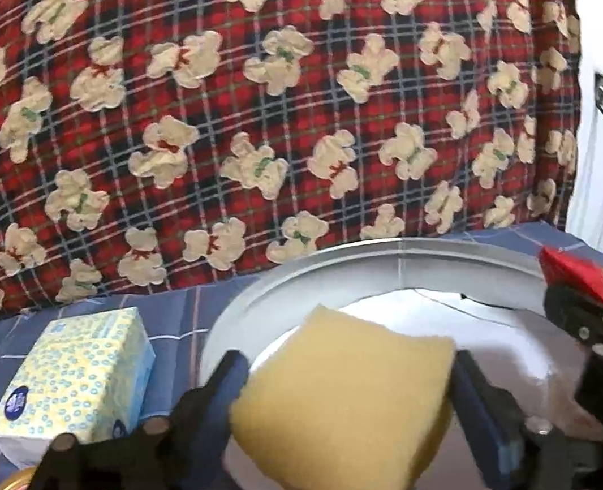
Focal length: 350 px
(1) As seen in the photo, which lies farther from the camera: the red plaid bear blanket at pixel (x=242, y=78) or the yellow sponge at pixel (x=345, y=412)? Reply in plain English.
Solution: The more distant is the red plaid bear blanket.
(2) What depth would a depth sensor at the camera report for the round silver basin at pixel (x=333, y=265), in centimeters? Reply in plain English.
Solution: I'd say 29 cm.
(3) In three-dimensional space, how far apart are the yellow sponge at pixel (x=345, y=412) and the round silver basin at pixel (x=333, y=265), in centimeters? Reply in plain English.
Solution: Best guess: 20 cm.
(4) Is the camera more than 10 cm away from the spot at pixel (x=181, y=447)?
Solution: Nope
(5) Is it the case that the spot at pixel (x=345, y=397) lies farther from the camera than the spot at pixel (x=335, y=73)?
Solution: Nope
(6) Which one is farther, camera-wise: the spot at pixel (x=496, y=396) or the spot at pixel (x=324, y=386)? Reply in plain English.
Solution: The spot at pixel (x=324, y=386).
(7) Please report the distance between the lens and the spot at pixel (x=67, y=216). I need it in centimeters. Reply in plain English.
Solution: Estimated at 32 cm.
